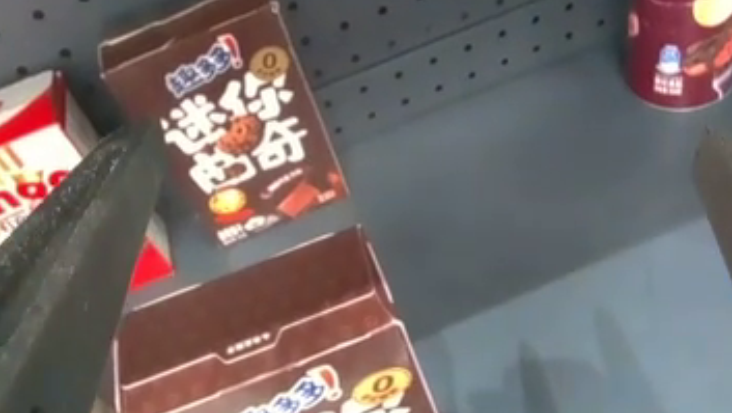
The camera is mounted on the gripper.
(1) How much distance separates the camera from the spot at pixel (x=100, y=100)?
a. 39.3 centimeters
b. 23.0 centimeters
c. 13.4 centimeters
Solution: a. 39.3 centimeters
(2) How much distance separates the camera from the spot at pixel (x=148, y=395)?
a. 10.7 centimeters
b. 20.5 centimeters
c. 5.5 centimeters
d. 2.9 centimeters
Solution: b. 20.5 centimeters
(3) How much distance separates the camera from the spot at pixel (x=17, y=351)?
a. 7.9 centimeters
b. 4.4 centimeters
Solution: a. 7.9 centimeters
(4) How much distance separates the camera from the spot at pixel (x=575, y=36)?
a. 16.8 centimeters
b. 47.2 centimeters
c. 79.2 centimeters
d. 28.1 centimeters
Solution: b. 47.2 centimeters
